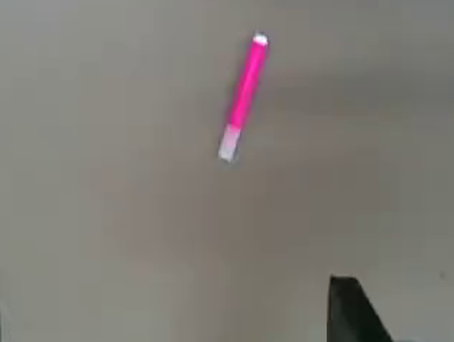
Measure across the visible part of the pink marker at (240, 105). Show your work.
Actual size ≈ 13.7 cm
Edge pixels: (223, 160), (263, 34)
Size in the image = √((263 − 223)² + (160 − 34)²) = 132 px
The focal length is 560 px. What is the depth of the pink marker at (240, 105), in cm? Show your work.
Distance from the camera = focal length × actual size / size in the image = 560 × 13.7 / 132 = 58.1 cm
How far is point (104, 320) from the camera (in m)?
0.65
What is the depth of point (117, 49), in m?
0.57
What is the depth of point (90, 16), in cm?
55.7
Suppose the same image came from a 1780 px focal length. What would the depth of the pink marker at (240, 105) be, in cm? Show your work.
Distance from the camera = focal length × actual size / size in the image = 1780 × 13.7 / 132 = 184.7 cm
